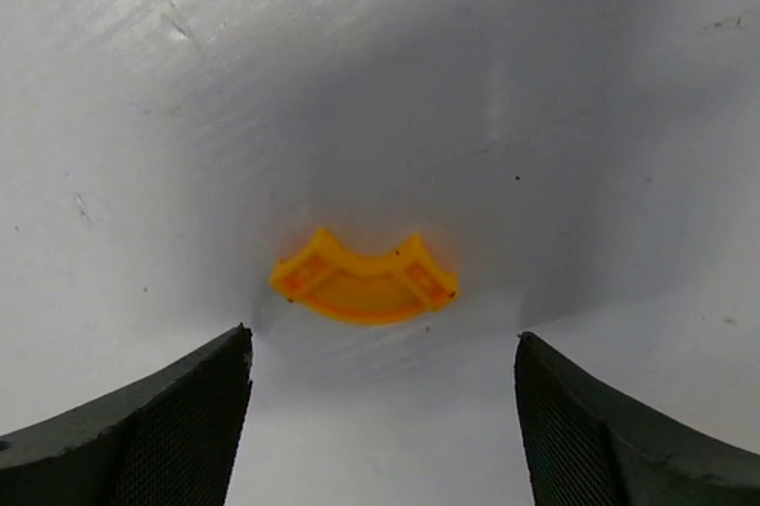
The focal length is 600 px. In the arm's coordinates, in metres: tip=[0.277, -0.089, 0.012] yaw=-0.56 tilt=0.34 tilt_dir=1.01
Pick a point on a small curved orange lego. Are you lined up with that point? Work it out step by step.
Small curved orange lego: at (350, 288)
Going straight down, the gripper lands at: (382, 321)
Gap right in the image ≈ -0.007 m
Gap up in the image ≈ 0.015 m
Image right, in the arm's axes = (cos(yaw), sin(yaw)) = (cos(-0.56), sin(-0.56)) = (0.847, -0.531)
Image up, in the arm's axes = (-sin(yaw), cos(yaw)) = (0.531, 0.847)
Move = gap right × image right + gap up × image up = -0.007 × (0.847, -0.531) + 0.015 × (0.531, 0.847) = (0.002, 0.016) m
New position = tip + move = (0.277, -0.089) + (0.002, 0.016) = (0.279, -0.073) m
Distance to move = √(0.002² + 0.016²) = 0.016 m
Lined up (within 0.02 m)? 0.016 < 0.02, so yes
